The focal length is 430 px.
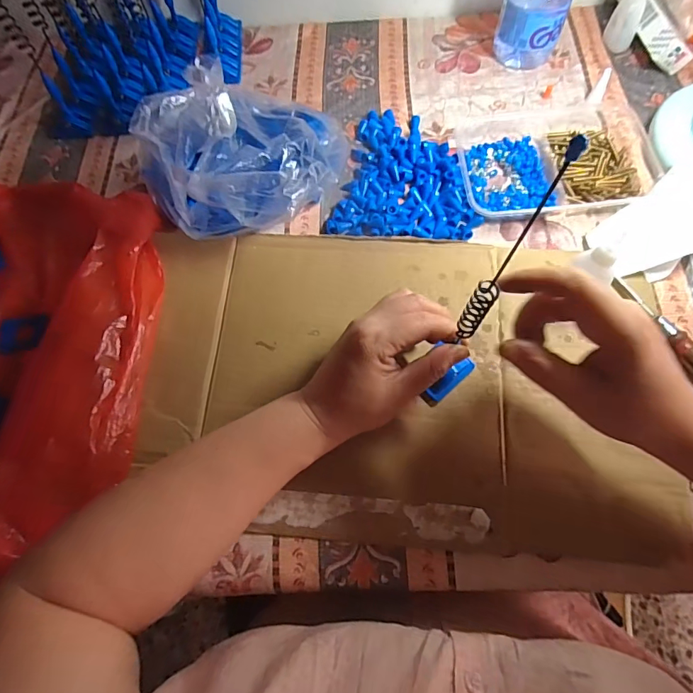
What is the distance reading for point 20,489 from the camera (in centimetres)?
31.1

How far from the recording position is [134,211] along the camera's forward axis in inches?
16.09

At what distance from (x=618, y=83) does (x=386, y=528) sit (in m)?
0.506

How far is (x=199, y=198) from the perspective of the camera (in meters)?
0.347

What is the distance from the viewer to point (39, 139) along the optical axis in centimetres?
48.0

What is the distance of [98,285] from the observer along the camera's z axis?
1.178ft

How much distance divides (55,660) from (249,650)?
0.100 m

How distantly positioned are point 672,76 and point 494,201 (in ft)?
0.861

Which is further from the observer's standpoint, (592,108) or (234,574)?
(592,108)

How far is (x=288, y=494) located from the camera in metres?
0.325

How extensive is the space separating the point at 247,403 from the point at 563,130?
15.96 inches

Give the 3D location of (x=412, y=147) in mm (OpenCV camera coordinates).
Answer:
(65, -196, 428)

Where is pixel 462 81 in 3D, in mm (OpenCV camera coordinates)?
(127, -291, 477)

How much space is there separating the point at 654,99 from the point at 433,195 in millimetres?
263

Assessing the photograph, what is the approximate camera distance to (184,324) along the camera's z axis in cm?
37.0

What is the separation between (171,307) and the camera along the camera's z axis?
37.4 cm

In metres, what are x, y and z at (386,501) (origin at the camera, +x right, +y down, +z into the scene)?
(0.029, 0.113, 0.318)

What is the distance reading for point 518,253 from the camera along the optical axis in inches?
15.17

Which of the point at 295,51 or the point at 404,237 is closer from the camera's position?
the point at 404,237

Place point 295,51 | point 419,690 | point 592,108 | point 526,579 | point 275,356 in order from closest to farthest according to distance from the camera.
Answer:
point 419,690
point 526,579
point 275,356
point 592,108
point 295,51

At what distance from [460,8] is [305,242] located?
1.230 ft

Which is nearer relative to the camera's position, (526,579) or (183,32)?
(526,579)

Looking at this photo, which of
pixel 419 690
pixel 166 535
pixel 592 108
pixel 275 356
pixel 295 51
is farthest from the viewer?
pixel 295 51
